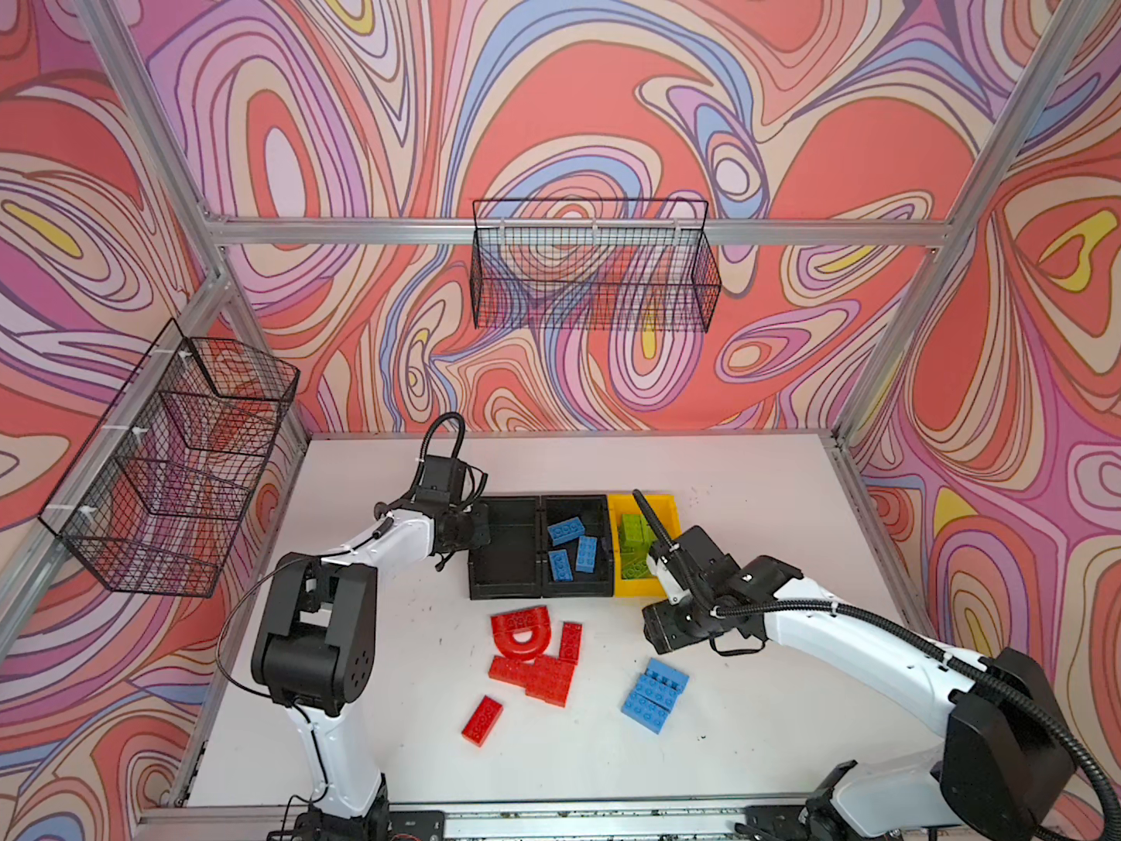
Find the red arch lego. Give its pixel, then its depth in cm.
(536, 620), 94.4 cm
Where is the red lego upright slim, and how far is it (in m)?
(570, 639), 0.922 m
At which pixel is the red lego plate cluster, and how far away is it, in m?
(550, 679), 0.877 m
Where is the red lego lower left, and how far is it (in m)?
(477, 729), 0.830 m
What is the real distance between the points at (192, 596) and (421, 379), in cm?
62.0
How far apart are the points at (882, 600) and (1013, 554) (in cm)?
21.7
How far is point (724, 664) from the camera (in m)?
0.91
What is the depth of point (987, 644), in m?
0.88
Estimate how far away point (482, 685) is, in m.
0.89
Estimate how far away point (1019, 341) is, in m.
0.81
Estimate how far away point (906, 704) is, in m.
0.49
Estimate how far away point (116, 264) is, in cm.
74.9
